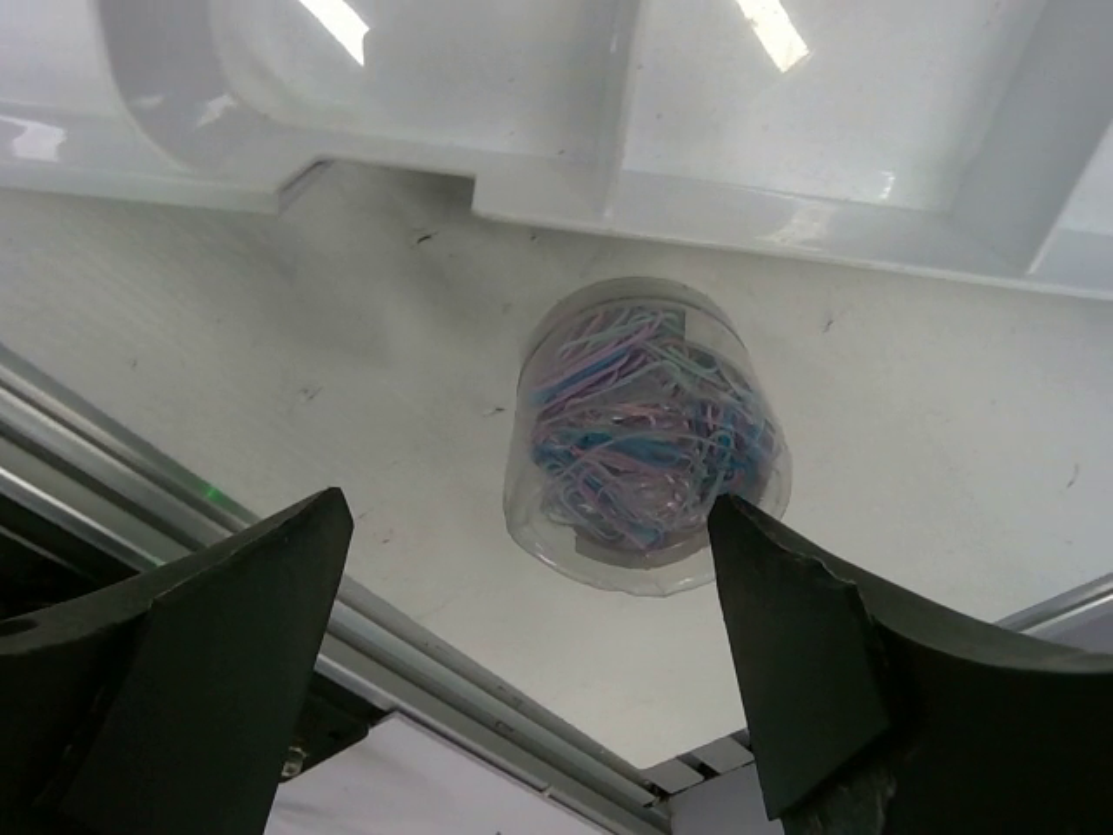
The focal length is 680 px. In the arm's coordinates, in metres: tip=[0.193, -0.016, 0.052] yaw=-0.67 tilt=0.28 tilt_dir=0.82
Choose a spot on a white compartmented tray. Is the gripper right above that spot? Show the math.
White compartmented tray: pixel (898, 134)
Where the gripper would land: (528, 503)
Offset right in the image ~ 0.078 m
Offset up in the image ~ 0.069 m
Image right, in the arm's axes = (cos(yaw), sin(yaw)) = (cos(-0.67), sin(-0.67)) = (0.784, -0.621)
Image up, in the arm's axes = (-sin(yaw), cos(yaw)) = (0.621, 0.784)
Move = offset right * image right + offset up * image up = 0.078 * (0.784, -0.621) + 0.069 * (0.621, 0.784) = (0.104, 0.006) m
New position = tip + move = (0.193, -0.016) + (0.104, 0.006) = (0.297, -0.010) m
Distance to move = sqrt(0.104**2 + 0.006**2) = 0.104 m
Lined up (within 0.02 m)? 0.104 >= 0.02, so no
